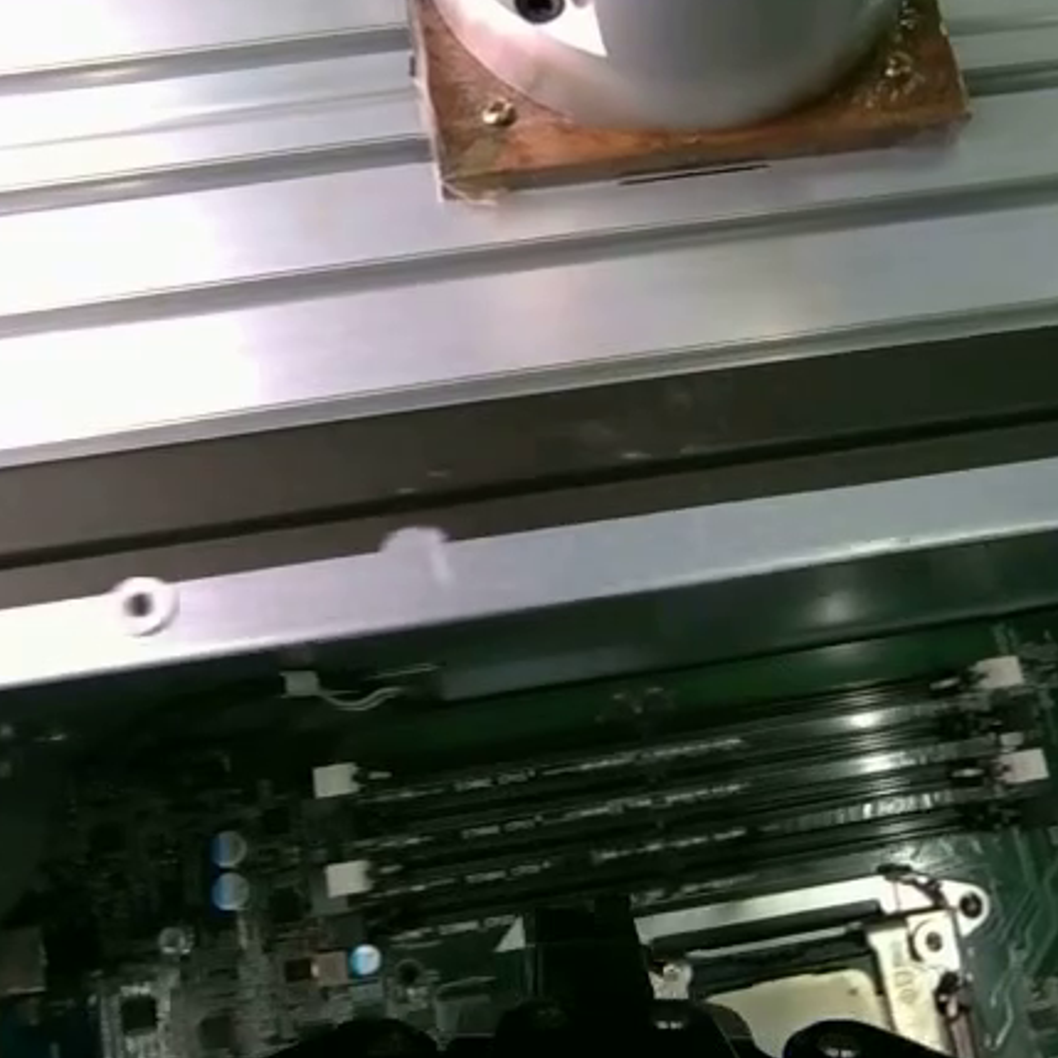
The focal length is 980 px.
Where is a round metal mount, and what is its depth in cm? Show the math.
Position in the image: (615, 45)
Edges: (467, 48), (869, 48)
Apparent span = 869 - 467 = 402 px
True span ≈ 11.5 cm
Distance from the camera = focal length × true span / apparent span = 980 × 11.5 / 402 = 28.0 cm
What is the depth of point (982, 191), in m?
0.286
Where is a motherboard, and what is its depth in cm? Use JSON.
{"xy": [1014, 842], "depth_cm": 22.4}
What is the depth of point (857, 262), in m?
0.279
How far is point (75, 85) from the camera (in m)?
0.287
